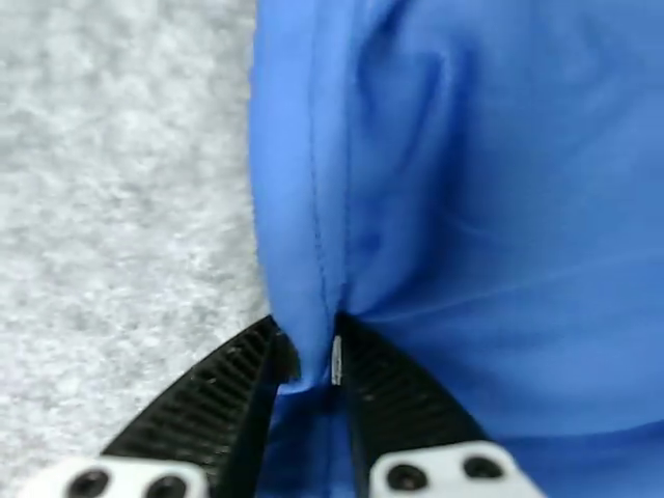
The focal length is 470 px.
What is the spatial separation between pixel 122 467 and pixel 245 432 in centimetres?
2.2

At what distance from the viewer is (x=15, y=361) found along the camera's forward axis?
0.368 ft

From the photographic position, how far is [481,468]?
0.08 metres

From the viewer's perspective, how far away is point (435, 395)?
9.3 cm

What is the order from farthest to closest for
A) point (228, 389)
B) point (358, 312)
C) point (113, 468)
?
point (358, 312), point (228, 389), point (113, 468)

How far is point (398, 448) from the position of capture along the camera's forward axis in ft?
0.27

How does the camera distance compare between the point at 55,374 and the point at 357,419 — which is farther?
the point at 55,374

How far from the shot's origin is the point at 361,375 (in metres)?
0.10

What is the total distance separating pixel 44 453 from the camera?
0.427ft

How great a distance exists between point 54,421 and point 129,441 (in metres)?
0.05

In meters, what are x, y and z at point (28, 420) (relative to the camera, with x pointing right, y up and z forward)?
(-0.076, -0.046, 0.123)

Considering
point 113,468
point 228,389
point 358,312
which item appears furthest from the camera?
point 358,312

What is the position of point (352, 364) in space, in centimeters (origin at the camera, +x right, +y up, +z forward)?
(0.7, -2.6, 10.2)

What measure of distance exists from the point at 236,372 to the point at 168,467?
2.8 centimetres

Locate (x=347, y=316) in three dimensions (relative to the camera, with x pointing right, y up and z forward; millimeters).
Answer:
(7, -18, 117)

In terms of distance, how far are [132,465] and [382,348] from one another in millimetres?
55

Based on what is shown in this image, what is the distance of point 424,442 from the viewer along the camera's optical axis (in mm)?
82

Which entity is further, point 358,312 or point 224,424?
point 358,312

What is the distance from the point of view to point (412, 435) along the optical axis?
0.275ft

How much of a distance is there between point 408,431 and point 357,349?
0.03 m

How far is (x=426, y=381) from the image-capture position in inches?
3.81

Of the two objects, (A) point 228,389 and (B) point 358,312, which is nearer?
(A) point 228,389
